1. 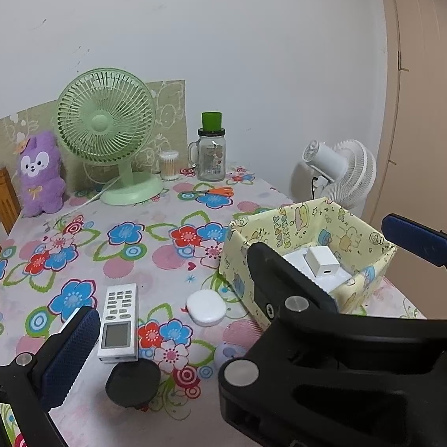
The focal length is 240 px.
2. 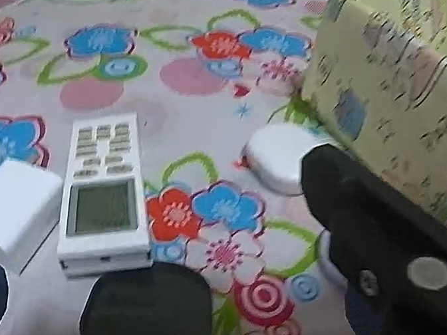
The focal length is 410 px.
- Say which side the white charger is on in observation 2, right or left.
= left
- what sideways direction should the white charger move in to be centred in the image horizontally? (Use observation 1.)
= left
